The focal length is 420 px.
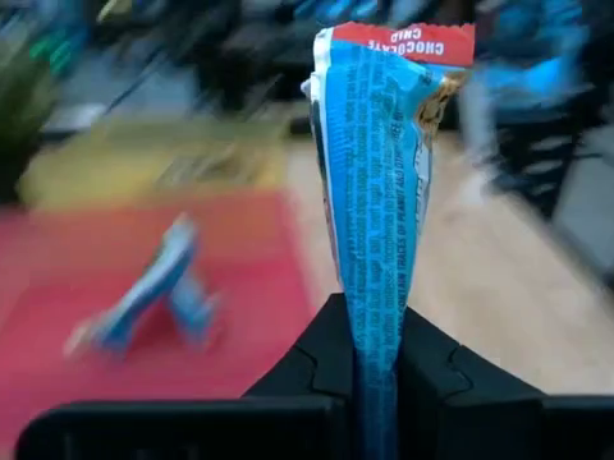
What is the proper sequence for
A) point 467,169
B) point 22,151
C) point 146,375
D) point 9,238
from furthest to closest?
point 467,169, point 22,151, point 9,238, point 146,375

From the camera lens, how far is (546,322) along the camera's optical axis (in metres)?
0.346

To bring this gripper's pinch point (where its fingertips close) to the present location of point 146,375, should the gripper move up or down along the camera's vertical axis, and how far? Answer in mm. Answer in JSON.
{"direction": "down", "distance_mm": 89}

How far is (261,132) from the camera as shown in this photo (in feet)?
2.040

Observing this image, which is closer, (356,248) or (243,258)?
(356,248)

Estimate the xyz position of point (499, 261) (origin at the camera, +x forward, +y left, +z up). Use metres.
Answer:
(0.421, -0.199, -0.032)

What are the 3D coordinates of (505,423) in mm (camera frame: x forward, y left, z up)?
(42, -21, -20)

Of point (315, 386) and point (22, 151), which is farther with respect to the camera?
point (22, 151)

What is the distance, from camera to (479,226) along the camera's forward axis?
0.481m

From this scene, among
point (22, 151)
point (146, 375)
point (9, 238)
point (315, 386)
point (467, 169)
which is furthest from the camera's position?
point (467, 169)

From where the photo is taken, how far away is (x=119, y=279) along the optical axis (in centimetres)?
39.8

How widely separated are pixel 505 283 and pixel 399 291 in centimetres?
36.3

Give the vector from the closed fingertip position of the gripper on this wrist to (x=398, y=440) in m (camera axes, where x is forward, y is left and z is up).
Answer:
(-0.032, -0.004, -0.019)

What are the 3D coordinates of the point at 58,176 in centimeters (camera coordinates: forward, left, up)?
(49.5, 29.4, 6.3)

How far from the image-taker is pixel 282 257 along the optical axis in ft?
1.345

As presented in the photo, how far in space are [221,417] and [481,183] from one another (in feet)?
1.982

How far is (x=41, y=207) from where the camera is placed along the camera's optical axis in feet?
1.411

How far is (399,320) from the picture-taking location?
0.251 ft

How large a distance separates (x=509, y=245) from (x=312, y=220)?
0.223 metres

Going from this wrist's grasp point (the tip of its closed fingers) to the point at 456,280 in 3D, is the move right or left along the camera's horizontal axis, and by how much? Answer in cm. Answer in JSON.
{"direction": "right", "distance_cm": 13.1}

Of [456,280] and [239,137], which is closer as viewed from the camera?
[456,280]

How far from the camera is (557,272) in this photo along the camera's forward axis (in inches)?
15.79

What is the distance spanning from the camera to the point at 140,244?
38.3 centimetres

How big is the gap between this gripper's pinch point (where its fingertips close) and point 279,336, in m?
0.244

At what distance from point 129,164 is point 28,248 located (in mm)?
242

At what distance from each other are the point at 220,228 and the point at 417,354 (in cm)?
33.4

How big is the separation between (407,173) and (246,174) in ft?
1.572
